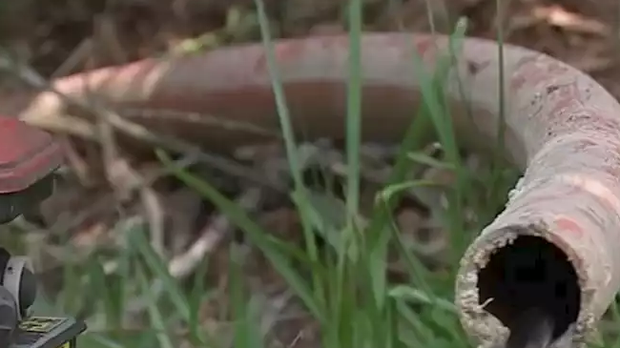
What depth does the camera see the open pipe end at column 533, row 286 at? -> 1.32 metres
